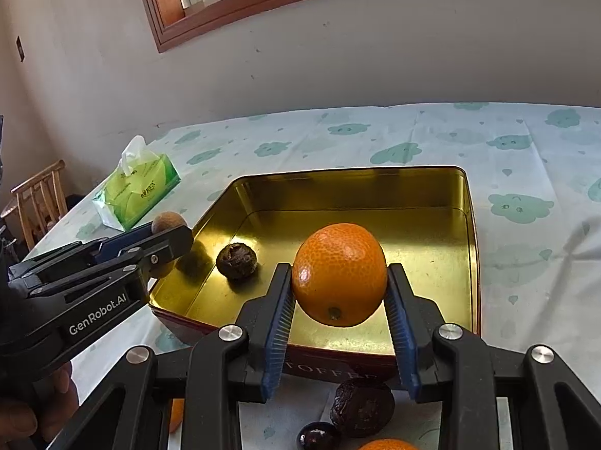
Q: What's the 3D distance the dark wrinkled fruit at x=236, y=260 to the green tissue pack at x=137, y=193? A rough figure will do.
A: About 25 centimetres apart.
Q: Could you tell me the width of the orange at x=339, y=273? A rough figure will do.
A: Somewhere near 3 centimetres.
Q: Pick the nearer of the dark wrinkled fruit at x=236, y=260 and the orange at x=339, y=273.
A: The orange is closest.
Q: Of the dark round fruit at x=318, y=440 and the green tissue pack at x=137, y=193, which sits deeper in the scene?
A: The green tissue pack is further away.
